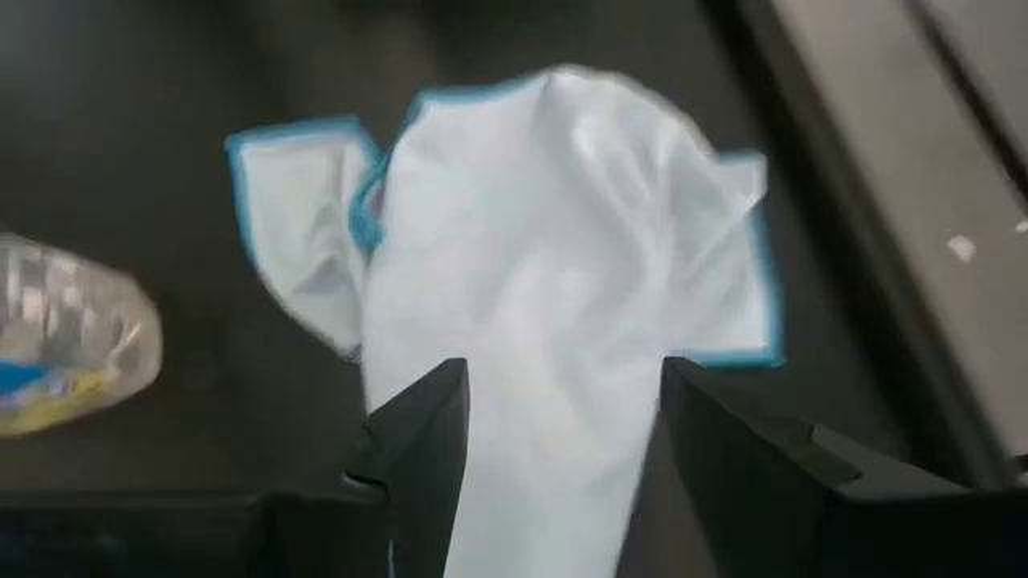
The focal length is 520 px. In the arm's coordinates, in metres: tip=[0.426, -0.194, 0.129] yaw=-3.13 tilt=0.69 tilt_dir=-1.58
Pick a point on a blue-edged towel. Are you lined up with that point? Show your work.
Blue-edged towel: pixel (546, 275)
Where the gripper would land if lowered vertically: (538, 421)
Error right in the picture ≈ 0.004 m
Error up in the picture ≈ 0.059 m
Picture right, in the arm's axes = (cos(yaw), sin(yaw)) = (cos(-3.13), sin(-3.13)) = (-1.000, -0.012)
Picture up, in the arm's axes = (-sin(yaw), cos(yaw)) = (0.012, -1.000)
Move = error right × picture right + error up × picture up = 0.004 × (-1.000, -0.012) + 0.059 × (0.012, -1.000) = (-0.003, -0.059) m
Goal = tip + move = (0.426, -0.194) + (-0.003, -0.059) = (0.423, -0.253) m
Length of the move = √((-0.003)² + (-0.059)²) = 0.059 m
Lined up (within 0.02 m)? 0.059 ≥ 0.02, so no
